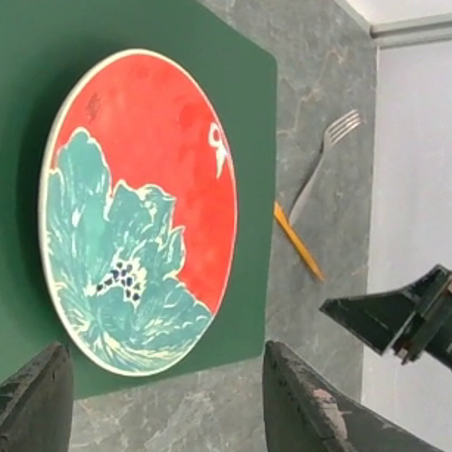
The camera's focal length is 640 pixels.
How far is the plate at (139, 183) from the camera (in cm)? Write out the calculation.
Physical size ≈ 21.1 cm
Edge pixels: (138, 50), (138, 374)
Apparent size = 374 − 50 = 324 px
Distance = focal length × physical size / apparent size = 640 × 21.1 / 324 = 41.7 cm
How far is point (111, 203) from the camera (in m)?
0.418
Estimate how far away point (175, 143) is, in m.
0.467
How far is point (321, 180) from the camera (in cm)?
74.9
